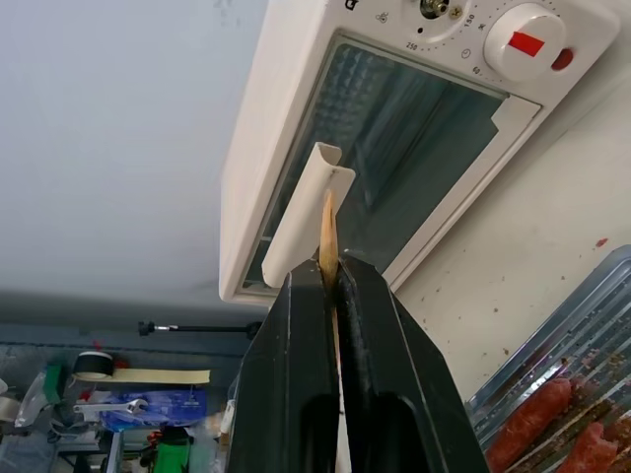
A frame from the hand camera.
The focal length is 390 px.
Let me check the distance from the spot at column 571, row 409 to the spot at column 390, row 267.
A. 0.373 meters
B. 0.180 meters
C. 0.773 meters
D. 1.602 meters
Answer: B.
Let me check the distance from the spot at column 454, row 402 to the spot at column 496, row 374.
A. 0.150 meters
B. 0.662 meters
C. 0.403 meters
D. 0.246 meters
Answer: D.
Let me check the distance from the spot at column 489, row 305 to the spot at column 281, row 169.
A. 0.406 meters
B. 0.194 meters
Answer: B.
How far is the spot at column 571, row 409 from me, looking through this camera?
A. 0.377 meters
B. 0.137 meters
C. 0.227 meters
Answer: C.
Is the gap between the camera and the spot at column 454, row 402 smaller than 0.024 meters?
A. Yes
B. No
Answer: B.
Depth to the spot at column 489, row 305, please.
A. 0.186 meters
B. 0.304 meters
Answer: B.
